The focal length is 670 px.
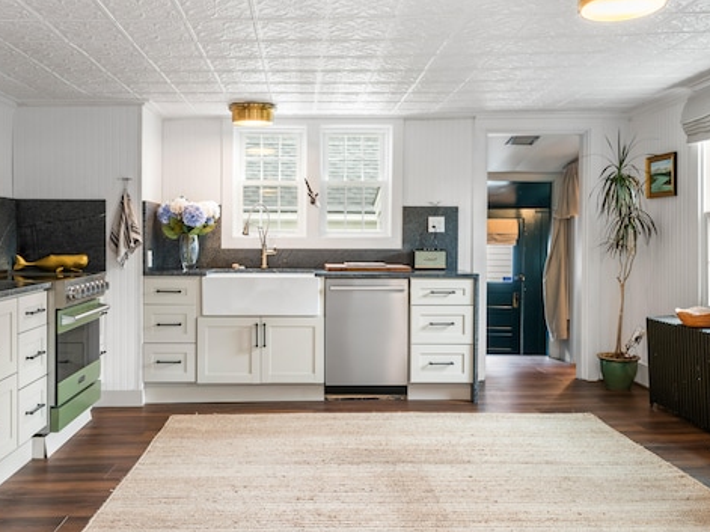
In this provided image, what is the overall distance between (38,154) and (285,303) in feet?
7.19

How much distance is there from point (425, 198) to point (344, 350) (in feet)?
5.14

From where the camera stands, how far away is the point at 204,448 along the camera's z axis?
3879 millimetres

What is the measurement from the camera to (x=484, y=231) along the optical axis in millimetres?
5930

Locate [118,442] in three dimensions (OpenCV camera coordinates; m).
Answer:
(-1.45, 1.08, 4.04)

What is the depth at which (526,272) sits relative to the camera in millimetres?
7773

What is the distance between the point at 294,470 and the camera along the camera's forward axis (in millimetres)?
3503

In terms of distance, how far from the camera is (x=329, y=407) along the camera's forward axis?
4.96 metres

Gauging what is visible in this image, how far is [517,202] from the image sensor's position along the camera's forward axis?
306 inches

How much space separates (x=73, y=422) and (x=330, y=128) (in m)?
3.15

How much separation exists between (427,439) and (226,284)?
6.28 feet

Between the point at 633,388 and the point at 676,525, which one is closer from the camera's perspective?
the point at 676,525

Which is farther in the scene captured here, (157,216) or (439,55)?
(157,216)

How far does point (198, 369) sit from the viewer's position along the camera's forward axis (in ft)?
16.6

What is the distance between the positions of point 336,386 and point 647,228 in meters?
2.85

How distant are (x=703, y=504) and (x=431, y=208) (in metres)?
3.27

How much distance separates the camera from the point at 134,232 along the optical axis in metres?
4.93

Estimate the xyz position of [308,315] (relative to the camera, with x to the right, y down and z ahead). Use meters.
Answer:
(-0.36, 0.38, 5.13)

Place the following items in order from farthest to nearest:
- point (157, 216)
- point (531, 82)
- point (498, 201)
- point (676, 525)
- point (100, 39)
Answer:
point (498, 201), point (157, 216), point (531, 82), point (100, 39), point (676, 525)

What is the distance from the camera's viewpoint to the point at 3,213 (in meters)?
4.76

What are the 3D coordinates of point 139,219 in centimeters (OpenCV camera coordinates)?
(-163, -35, 502)

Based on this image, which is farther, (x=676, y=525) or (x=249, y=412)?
(x=249, y=412)

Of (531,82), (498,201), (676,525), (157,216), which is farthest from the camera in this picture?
(498,201)
